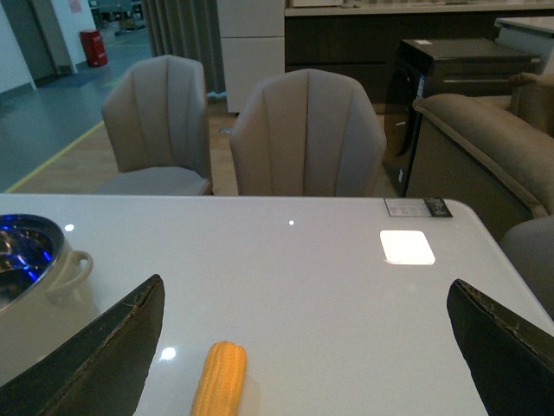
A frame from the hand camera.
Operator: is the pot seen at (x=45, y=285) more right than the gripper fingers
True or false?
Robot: false
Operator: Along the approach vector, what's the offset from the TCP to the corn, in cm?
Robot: roughly 15.4 cm
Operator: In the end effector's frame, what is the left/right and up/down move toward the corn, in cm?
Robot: left 7.1 cm and down 28.4 cm
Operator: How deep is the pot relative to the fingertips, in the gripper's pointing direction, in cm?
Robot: roughly 22.4 cm
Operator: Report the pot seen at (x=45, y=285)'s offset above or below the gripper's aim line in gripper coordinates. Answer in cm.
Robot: down 20.3 cm
